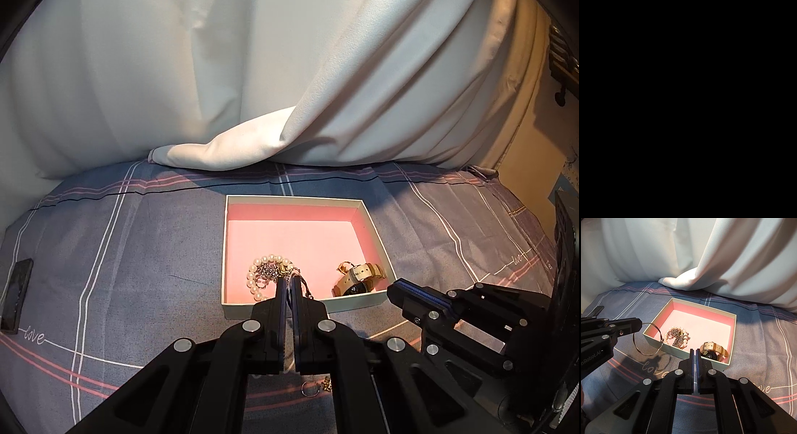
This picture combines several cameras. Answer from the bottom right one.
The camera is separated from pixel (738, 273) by twenty-two centimetres.
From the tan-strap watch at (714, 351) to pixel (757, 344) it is fifteen centimetres.
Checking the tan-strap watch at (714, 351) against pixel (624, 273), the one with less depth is the tan-strap watch at (714, 351).
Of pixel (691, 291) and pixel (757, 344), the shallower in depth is pixel (757, 344).
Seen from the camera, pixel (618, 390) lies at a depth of sixteen centimetres.
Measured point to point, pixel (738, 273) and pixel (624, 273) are fifty-seven centimetres apart.
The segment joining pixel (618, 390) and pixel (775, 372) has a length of thirty-nine centimetres.
